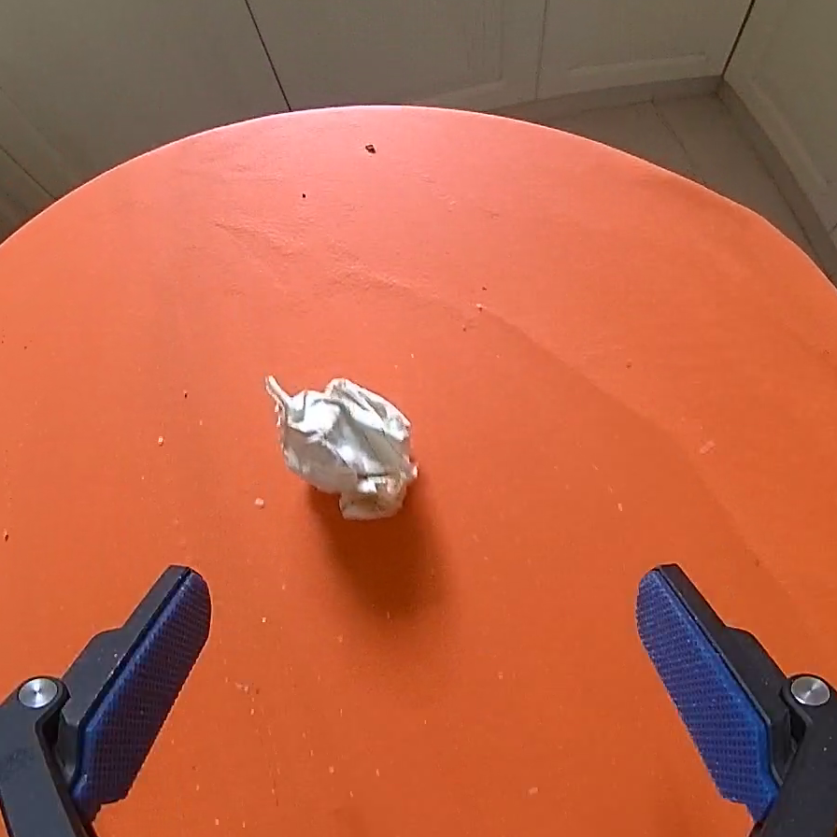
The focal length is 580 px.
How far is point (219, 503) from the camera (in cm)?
16.6
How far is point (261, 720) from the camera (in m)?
0.147
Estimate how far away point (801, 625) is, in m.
0.138
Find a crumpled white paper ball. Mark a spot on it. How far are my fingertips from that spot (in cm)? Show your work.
Where the fingertips would meet: at (424, 570), depth: about 12.9 cm
Crumpled white paper ball: at (349, 444), depth: about 13.5 cm
Ahead = object depth - fingertip depth = 13.5 - 12.9 = 0.6 cm
Right of the fingertips: about -1.8 cm
Down from the fingertips: about -2.9 cm
Straight-line distance = sqrt(ahead^2 + right^2 + down^2) = sqrt(0.6^2 + (-1.8)^2 + (-2.9)^2) = 3.5 cm
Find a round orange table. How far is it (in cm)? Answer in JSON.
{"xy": [619, 320], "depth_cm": 16.8}
